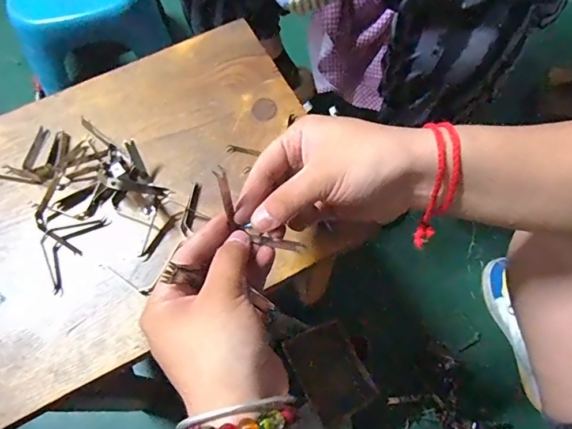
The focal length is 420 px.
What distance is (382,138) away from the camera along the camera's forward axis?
27.4cm

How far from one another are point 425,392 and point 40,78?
37.08 inches

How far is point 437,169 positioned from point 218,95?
0.856 feet

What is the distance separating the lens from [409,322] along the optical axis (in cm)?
73.4

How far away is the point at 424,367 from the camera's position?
70.4cm

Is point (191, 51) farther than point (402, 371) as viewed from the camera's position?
No

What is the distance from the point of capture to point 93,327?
35.3 centimetres

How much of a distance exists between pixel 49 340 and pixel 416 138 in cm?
32.5

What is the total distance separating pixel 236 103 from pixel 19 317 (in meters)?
0.279

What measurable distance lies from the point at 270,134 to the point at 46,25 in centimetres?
65.1

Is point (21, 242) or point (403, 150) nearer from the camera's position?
point (403, 150)

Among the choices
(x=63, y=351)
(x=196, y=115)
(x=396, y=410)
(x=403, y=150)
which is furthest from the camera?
(x=396, y=410)

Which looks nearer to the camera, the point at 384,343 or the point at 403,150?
the point at 403,150

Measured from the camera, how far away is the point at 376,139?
274 millimetres

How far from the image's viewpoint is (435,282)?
2.487 feet

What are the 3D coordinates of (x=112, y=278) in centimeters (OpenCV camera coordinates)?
(-15.1, 5.6, 36.9)

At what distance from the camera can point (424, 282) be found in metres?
0.758

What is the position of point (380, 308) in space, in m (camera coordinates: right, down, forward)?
(0.165, 0.164, 0.738)

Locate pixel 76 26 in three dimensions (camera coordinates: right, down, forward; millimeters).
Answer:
(-408, -365, 826)

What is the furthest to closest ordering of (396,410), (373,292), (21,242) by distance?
(373,292)
(396,410)
(21,242)

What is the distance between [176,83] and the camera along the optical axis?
457 mm

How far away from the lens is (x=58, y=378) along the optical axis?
13.16 inches

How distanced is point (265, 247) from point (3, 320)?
0.238m
